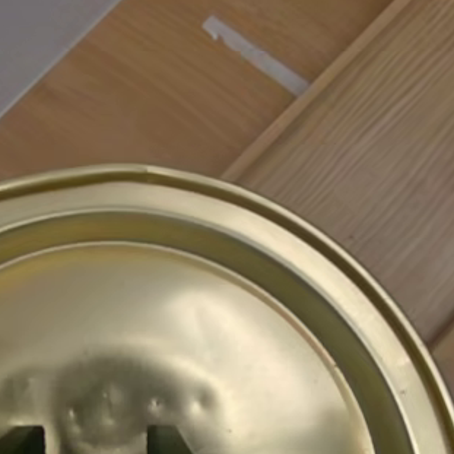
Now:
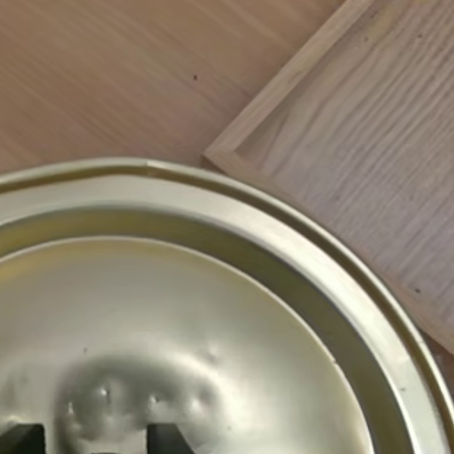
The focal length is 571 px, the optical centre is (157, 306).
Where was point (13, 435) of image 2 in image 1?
on the gripper
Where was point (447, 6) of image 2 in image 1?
[345, 123]
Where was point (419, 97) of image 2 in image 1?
[321, 184]
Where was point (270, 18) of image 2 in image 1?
[229, 129]
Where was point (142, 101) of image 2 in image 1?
hidden
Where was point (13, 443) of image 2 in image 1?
on the gripper
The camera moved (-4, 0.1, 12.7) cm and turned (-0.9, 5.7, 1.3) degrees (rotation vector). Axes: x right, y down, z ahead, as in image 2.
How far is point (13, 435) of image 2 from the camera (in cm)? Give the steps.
Match in image 1: it moves with the camera, so can't triangulate
Depth ≈ 11.8 cm
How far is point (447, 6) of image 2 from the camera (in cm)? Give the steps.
Match in image 1: (345, 123)
Lens distortion: too large to triangulate
Depth ≈ 22.8 cm
